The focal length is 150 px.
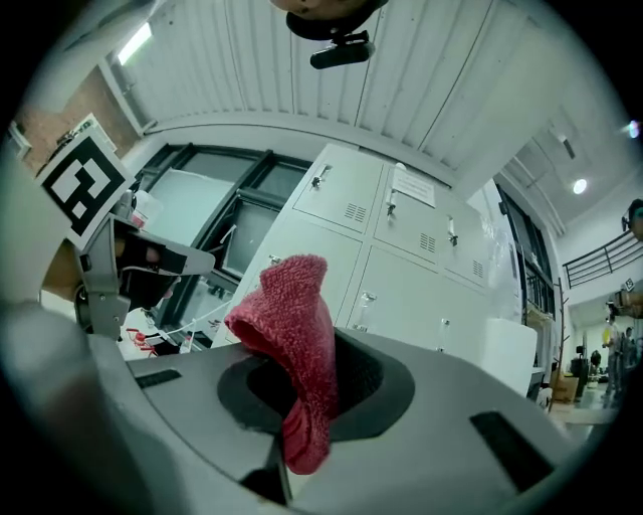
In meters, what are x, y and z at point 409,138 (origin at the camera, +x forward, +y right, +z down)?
(1.236, 0.918, -1.196)

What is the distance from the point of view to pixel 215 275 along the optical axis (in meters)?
1.07

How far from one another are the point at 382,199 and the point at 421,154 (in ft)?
4.59

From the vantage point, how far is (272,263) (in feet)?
1.41

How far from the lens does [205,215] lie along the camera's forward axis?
140.6cm

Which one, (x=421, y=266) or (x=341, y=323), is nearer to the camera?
(x=341, y=323)

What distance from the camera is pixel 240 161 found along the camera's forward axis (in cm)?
181.7

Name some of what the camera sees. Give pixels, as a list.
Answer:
- cloth [296, 332]

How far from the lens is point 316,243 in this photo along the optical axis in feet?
1.52

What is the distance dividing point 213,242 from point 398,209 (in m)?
1.54

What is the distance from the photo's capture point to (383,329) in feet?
1.25

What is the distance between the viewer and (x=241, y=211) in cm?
149.5

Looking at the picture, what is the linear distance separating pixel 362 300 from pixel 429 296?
0.772 ft

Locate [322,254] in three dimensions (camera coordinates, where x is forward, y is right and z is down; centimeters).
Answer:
(45.0, 0.2, 0.6)

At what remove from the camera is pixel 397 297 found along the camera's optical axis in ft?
1.37

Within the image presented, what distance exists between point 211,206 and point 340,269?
172.3cm

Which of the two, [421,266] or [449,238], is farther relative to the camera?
[449,238]
